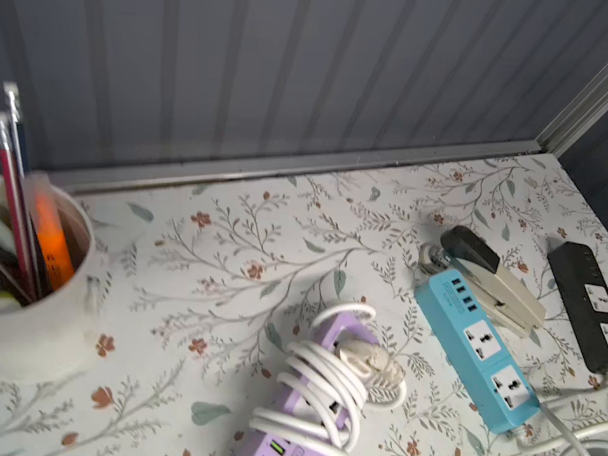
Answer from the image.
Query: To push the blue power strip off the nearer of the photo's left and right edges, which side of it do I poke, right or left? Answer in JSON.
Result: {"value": "left"}
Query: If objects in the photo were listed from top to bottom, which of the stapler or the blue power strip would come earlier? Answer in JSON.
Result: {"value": "the stapler"}
